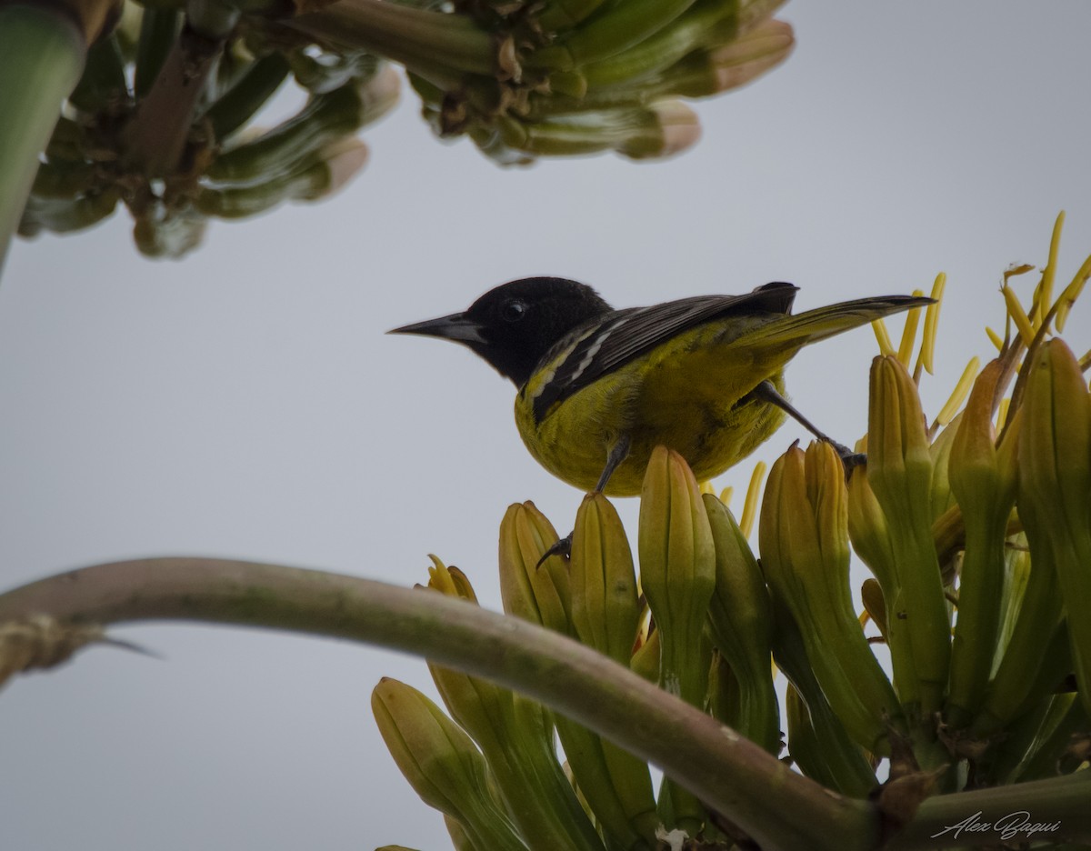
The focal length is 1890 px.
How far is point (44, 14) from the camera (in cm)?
42.9
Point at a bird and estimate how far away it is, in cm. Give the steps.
Pixel: (645, 373)
Edge pixels: (393, 329), (929, 299)
Size in the image = √((929 − 393)² + (329 − 299)²) = 537 px
Real size ≈ 19.5 cm
Distance from the camera = focal length × real size / size in the image = 1890 × 19.5 / 537 = 68.6 cm
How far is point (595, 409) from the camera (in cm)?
68.6
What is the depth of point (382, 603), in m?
0.40
